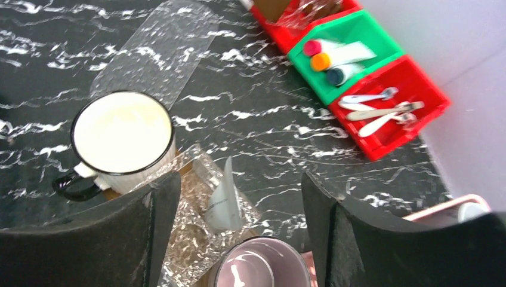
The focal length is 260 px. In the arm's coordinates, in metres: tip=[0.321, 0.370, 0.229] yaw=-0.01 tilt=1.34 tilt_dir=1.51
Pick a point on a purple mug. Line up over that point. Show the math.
Purple mug: at (262, 263)
Spot straight below the gripper: (226, 198)
Error right in the picture ≈ 0.064 m
Error up in the picture ≈ -0.038 m
Picture right, in the arm's axes = (cos(yaw), sin(yaw)) = (cos(-0.01), sin(-0.01)) = (1.000, -0.010)
Picture up, in the arm's axes = (-sin(yaw), cos(yaw)) = (0.010, 1.000)
Move = error right · picture right + error up · picture up = 0.064 · (1.000, -0.010) + (-0.038) · (0.010, 1.000) = (0.064, -0.039) m
Target = tip + move = (0.321, 0.370) + (0.064, -0.039) = (0.385, 0.331) m
Distance to move = √(0.064² + (-0.039)²) = 0.075 m
Lined up before the move (within 0.02 m)? 0.075 ≥ 0.02, so no
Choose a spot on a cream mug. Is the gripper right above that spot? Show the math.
Cream mug: at (122, 131)
Spot straight below the gripper: (226, 198)
Error right in the picture ≈ -0.095 m
Error up in the picture ≈ 0.069 m
Picture right, in the arm's axes = (cos(yaw), sin(yaw)) = (cos(-0.01), sin(-0.01)) = (1.000, -0.010)
Picture up, in the arm's axes = (-sin(yaw), cos(yaw)) = (0.010, 1.000)
Move = error right · picture right + error up · picture up = -0.095 · (1.000, -0.010) + 0.069 · (0.010, 1.000) = (-0.094, 0.070) m
Target = tip + move = (0.321, 0.370) + (-0.094, 0.070) = (0.227, 0.440) m
Distance to move = √((-0.094)² + 0.070²) = 0.117 m
Lined up (within 0.02 m)? 0.117 ≥ 0.02, so no
